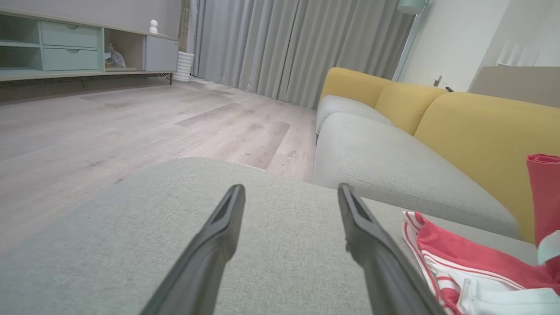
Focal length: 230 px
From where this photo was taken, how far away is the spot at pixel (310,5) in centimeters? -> 324.7 cm
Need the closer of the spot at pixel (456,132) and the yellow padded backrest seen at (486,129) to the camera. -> the yellow padded backrest seen at (486,129)
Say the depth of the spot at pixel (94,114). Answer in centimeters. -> 146.6 cm
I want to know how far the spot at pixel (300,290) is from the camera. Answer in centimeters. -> 20.7 cm
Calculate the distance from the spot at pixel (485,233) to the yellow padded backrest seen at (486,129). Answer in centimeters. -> 74.9 cm
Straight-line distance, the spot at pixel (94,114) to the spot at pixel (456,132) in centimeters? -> 204.7 cm
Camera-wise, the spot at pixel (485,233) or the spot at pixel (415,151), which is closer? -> the spot at pixel (485,233)
